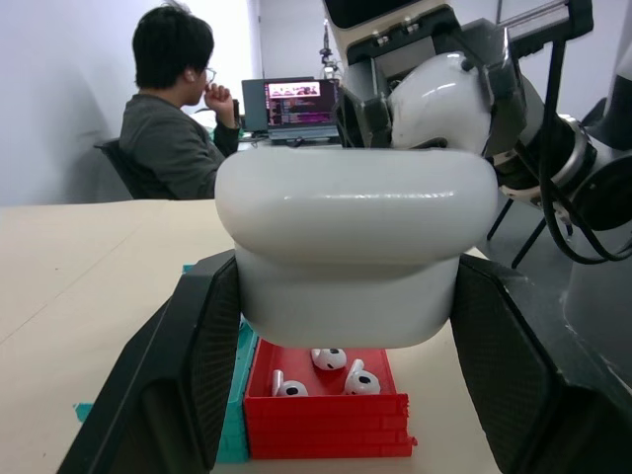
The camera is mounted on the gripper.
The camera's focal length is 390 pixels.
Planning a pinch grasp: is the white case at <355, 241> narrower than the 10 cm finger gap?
yes
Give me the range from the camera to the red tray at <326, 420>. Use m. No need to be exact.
about 0.18 m
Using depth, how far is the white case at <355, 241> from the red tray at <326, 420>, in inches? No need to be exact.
about 5 in
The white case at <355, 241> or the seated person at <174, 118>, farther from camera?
the seated person
